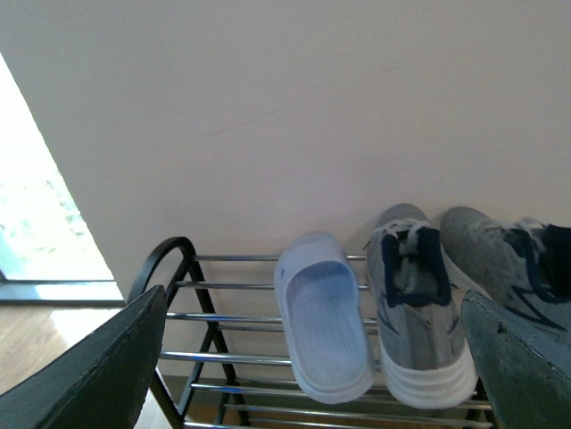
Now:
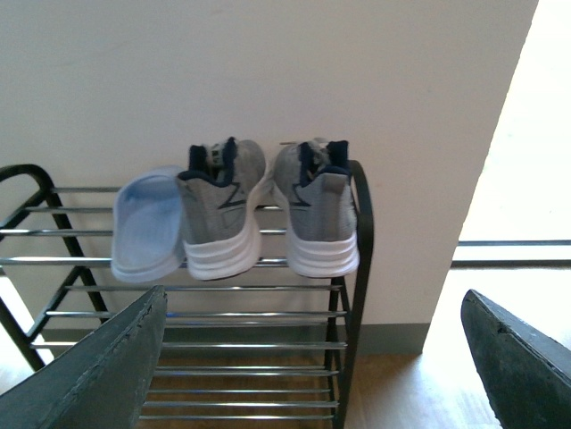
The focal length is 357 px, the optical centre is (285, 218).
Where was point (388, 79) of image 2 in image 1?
[501, 140]
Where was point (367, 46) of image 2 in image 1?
[474, 104]
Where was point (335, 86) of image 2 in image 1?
[432, 151]
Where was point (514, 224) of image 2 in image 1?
out of view
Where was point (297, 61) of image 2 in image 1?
[386, 127]
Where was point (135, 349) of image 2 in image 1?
on the gripper
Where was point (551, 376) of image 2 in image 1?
on the gripper
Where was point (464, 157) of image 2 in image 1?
out of view
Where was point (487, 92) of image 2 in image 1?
out of view
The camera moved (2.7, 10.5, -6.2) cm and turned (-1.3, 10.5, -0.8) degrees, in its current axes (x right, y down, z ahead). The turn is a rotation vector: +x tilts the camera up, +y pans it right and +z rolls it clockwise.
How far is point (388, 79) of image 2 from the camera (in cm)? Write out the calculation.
Same point in image 1: (501, 140)
Lens distortion: small
With the camera's turn undone = (501, 140) rotated by (1.3, -10.5, 0.8) degrees = (422, 141)
Shift in y = 141 - 79 = 62 px
Pixels from centre = 141 - 218 = -77 px
Depth = (focal length * move down - pixels from centre * move ahead) / shift = (357 * 10.5 - (-77) * (-6.2)) / 62 = (3748.5 - 477.4) / 62 = 3271.1 / 62 = 52.8 cm
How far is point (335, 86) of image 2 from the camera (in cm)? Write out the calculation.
Same point in image 1: (432, 151)
Lens distortion: small
With the camera's turn undone = (432, 151) rotated by (1.3, -10.5, 0.8) degrees = (361, 148)
Shift in y = 148 - 86 = 62 px
Pixels from centre = 148 - 218 = -70 px
Depth = (focal length * move down - pixels from centre * move ahead) / shift = (357 * 10.5 - (-70) * (-6.2)) / 62 = (3748.5 - 434) / 62 = 3314.5 / 62 = 53.5 cm
